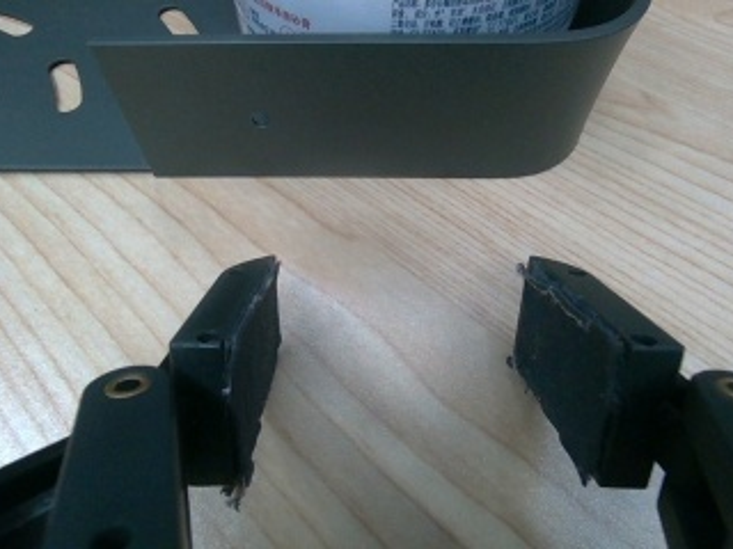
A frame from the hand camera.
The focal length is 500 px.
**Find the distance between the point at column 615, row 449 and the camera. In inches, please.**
2.7 in

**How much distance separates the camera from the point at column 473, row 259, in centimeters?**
12.1 cm

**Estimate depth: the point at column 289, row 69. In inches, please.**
4.1 in

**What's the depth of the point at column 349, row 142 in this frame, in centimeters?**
12.2 cm

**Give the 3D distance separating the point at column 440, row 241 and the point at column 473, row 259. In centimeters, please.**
0.9 cm

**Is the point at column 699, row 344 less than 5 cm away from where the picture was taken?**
no

